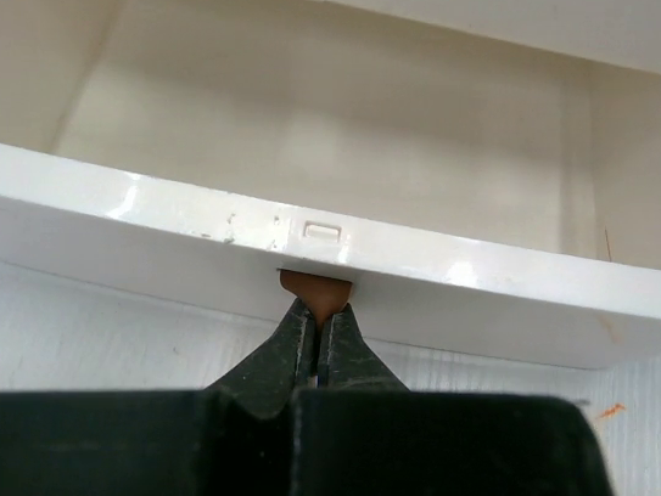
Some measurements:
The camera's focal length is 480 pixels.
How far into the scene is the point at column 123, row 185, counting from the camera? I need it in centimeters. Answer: 11.2 centimeters
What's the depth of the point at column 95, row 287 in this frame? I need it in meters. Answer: 0.181 meters
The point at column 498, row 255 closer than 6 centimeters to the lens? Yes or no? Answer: no
